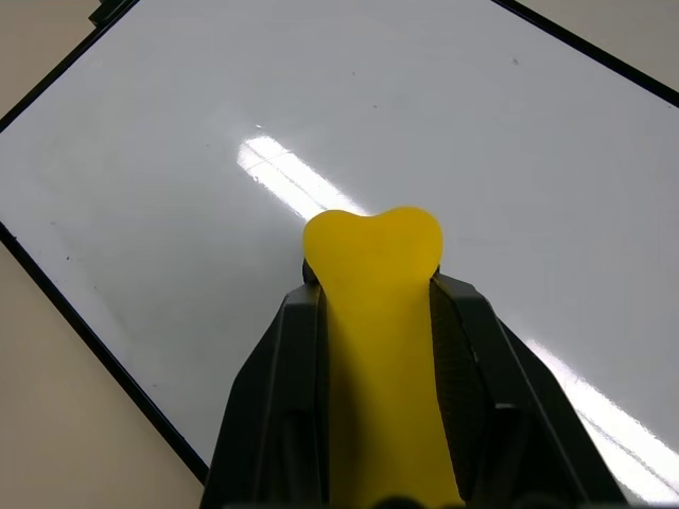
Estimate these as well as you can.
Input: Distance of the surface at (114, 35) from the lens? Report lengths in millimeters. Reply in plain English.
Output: The estimated depth of the surface at (114, 35) from the camera is 168 millimeters.
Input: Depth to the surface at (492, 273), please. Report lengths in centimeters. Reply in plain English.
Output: The distance from the camera to the surface at (492, 273) is 13.2 centimeters.
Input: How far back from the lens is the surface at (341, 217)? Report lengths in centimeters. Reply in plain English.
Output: The surface at (341, 217) has a depth from the camera of 10.0 centimeters.
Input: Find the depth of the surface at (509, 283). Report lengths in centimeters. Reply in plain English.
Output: Measured from the camera, the surface at (509, 283) is 13.0 centimeters away.
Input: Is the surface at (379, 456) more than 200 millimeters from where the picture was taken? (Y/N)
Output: N
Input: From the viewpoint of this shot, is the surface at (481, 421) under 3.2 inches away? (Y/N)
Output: Y
